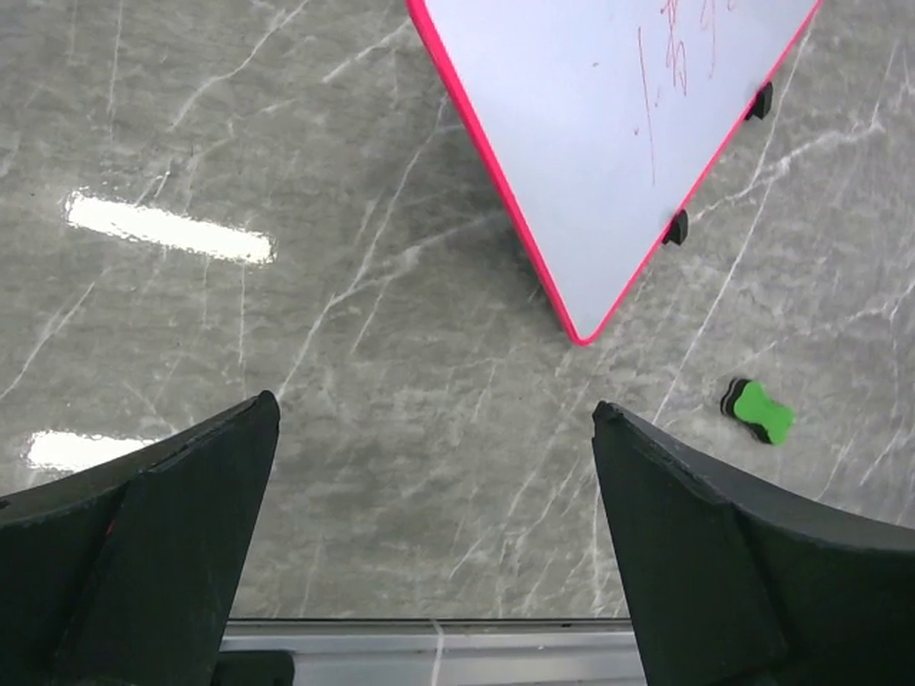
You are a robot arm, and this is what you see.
From the fingertips, the nearer of the board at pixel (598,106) and the green eraser is the board.
